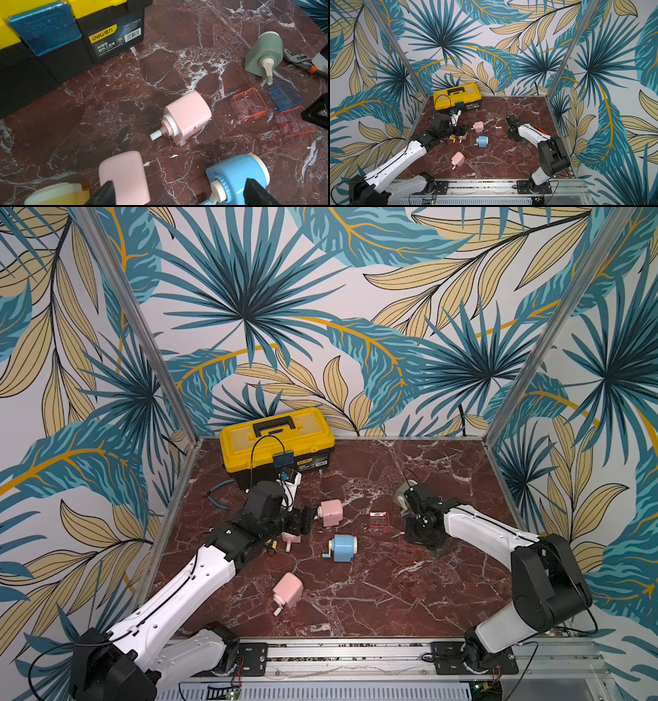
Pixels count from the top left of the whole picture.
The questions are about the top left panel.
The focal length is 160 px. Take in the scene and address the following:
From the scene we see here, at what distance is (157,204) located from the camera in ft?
0.90

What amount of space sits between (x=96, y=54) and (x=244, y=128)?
33.7 cm

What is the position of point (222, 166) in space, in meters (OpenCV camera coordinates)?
(0.088, 0.088, 0.236)

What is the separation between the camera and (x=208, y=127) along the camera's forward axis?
33.3cm

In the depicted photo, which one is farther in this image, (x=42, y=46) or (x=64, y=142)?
(x=64, y=142)

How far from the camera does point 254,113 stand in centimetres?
35.4

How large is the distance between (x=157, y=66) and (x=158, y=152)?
0.592ft

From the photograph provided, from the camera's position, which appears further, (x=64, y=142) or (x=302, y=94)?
(x=302, y=94)

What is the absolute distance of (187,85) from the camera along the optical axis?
36.7 cm

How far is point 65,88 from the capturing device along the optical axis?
338mm

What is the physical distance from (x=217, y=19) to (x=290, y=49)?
0.24 m

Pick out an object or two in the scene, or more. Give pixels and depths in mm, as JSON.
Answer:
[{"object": "green sharpener", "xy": [263, 54], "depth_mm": 337}, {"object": "pink pencil sharpener", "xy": [124, 181], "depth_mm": 212}, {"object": "blue pencil sharpener", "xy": [237, 176], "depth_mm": 220}]

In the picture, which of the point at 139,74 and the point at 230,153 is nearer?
the point at 230,153

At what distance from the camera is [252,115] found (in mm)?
349

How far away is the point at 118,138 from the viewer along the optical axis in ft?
1.01

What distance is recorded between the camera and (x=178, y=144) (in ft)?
1.03

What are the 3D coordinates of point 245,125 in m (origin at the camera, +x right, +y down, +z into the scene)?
(0.179, 0.048, 0.341)
